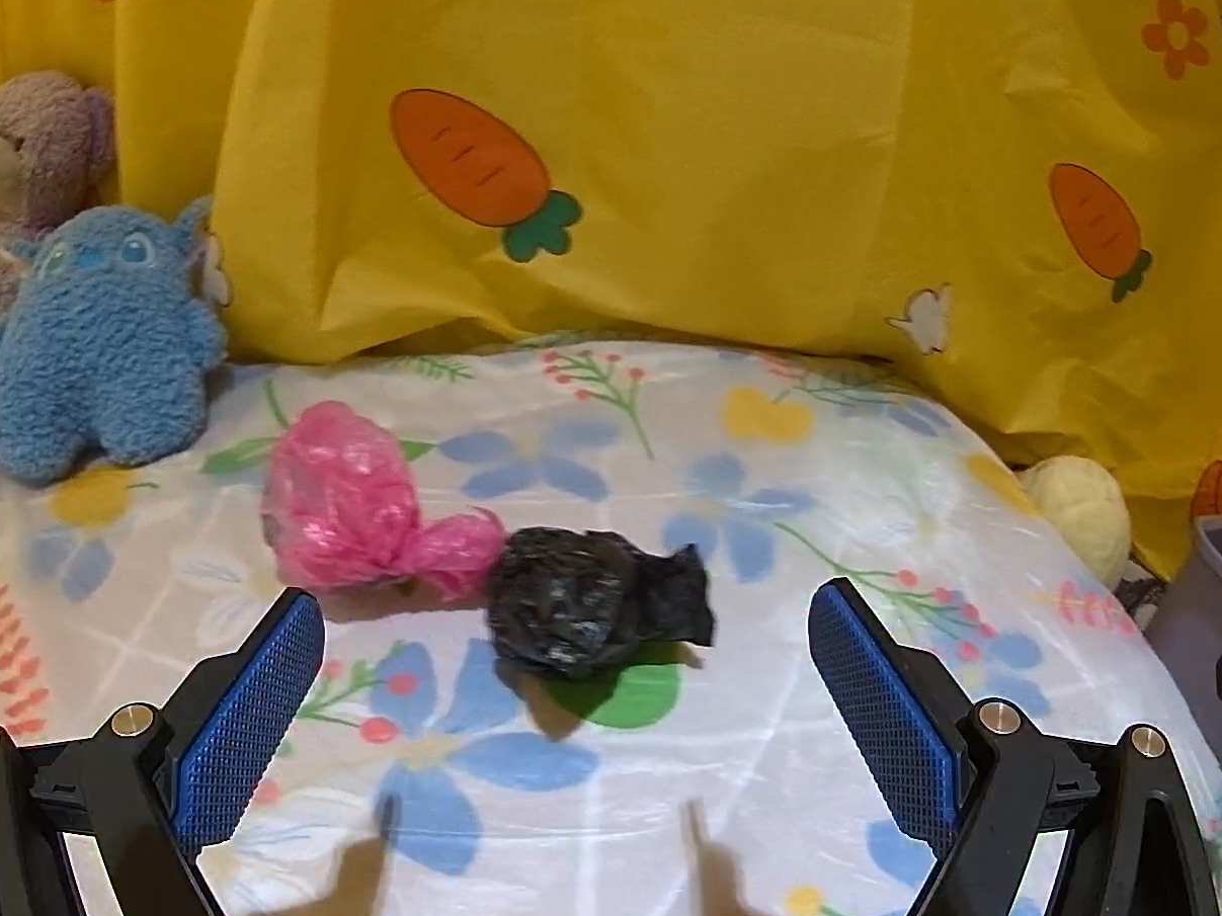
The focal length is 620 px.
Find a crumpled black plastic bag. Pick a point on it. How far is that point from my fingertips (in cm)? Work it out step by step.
Where the fingertips would meet: at (565, 585), depth ≈ 13.1 cm
Crumpled black plastic bag: at (590, 602), depth ≈ 20.6 cm
Ahead = object depth - fingertip depth = 20.6 - 13.1 = 7.5 cm
Right of the fingertips ≈ 0.9 cm
Down from the fingertips ≈ 2.7 cm
Total distance = √(ahead² + right² + down²) = √(7.5² + 0.9² + 2.7²) = 8.0 cm
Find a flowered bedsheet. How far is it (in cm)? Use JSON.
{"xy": [67, 641], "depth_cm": 20.7}
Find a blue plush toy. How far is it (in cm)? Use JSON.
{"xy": [99, 345], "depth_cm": 30.3}
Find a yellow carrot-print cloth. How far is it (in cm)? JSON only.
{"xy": [675, 82], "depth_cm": 34.7}
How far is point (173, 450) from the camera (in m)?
0.334
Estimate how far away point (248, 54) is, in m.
0.281
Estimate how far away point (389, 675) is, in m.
0.231
